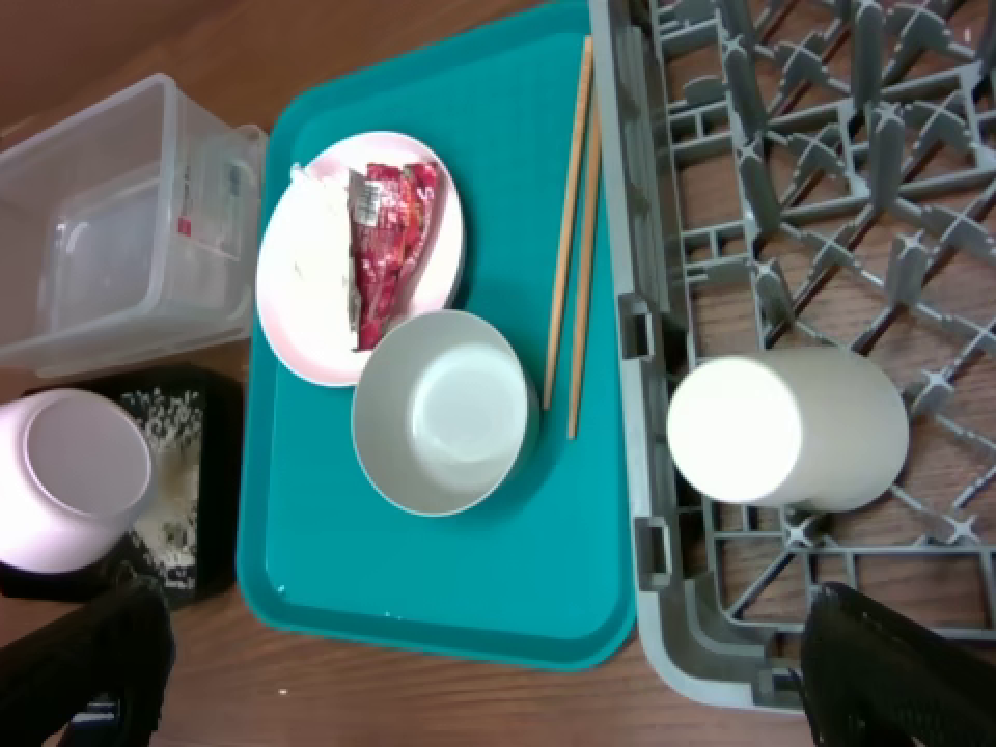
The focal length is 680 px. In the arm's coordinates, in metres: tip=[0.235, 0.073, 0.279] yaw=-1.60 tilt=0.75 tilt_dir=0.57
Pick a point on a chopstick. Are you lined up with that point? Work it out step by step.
Chopstick: at (575, 156)
Where the gripper would land if it went straight down: (742, 526)
Error right in the picture ~ -0.087 m
Error up in the picture ~ 0.222 m
Picture right, in the arm's axes = (cos(yaw), sin(yaw)) = (cos(-1.60), sin(-1.60)) = (-0.029, -1.000)
Picture up, in the arm's axes = (-sin(yaw), cos(yaw)) = (1.000, -0.029)
Move = error right * picture right + error up * picture up = -0.087 * (-0.029, -1.000) + 0.222 * (1.000, -0.029) = (0.225, 0.081) m
Goal = tip + move = (0.235, 0.073) + (0.225, 0.081) = (0.460, 0.154) m
Distance to move = sqrt(0.225**2 + 0.081**2) = 0.239 m
Lined up (within 0.02 m)? 0.239 >= 0.02, so no
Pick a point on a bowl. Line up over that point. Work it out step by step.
Bowl: at (445, 416)
Where the gripper would land if it went straight down: (742, 526)
Error right in the picture ~ -0.180 m
Error up in the picture ~ 0.064 m
Picture right, in the arm's axes = (cos(yaw), sin(yaw)) = (cos(-1.60), sin(-1.60)) = (-0.029, -1.000)
Picture up, in the arm's axes = (-sin(yaw), cos(yaw)) = (1.000, -0.029)
Move = error right * picture right + error up * picture up = -0.180 * (-0.029, -1.000) + 0.064 * (1.000, -0.029) = (0.069, 0.178) m
Goal = tip + move = (0.235, 0.073) + (0.069, 0.178) = (0.304, 0.251) m
Distance to move = sqrt(0.069**2 + 0.178**2) = 0.191 m
Already lined up (within 0.02 m)? 0.191 >= 0.02, so no
